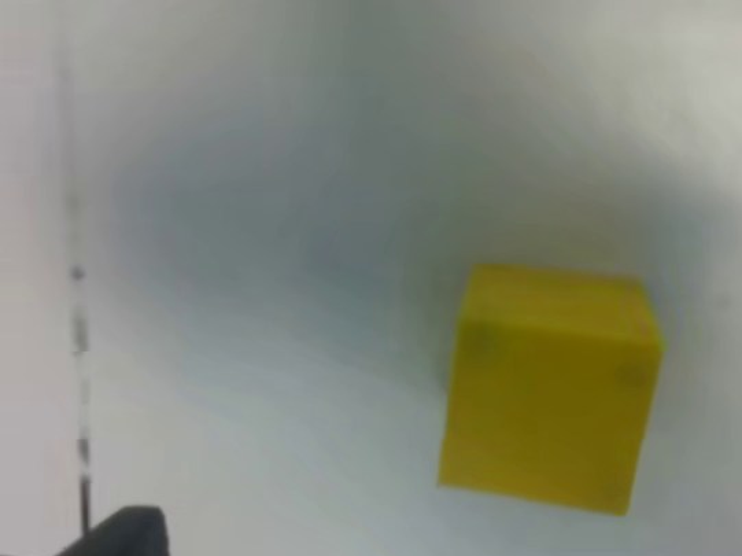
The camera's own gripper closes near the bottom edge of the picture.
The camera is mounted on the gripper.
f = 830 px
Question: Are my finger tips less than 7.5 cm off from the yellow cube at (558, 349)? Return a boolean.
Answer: True

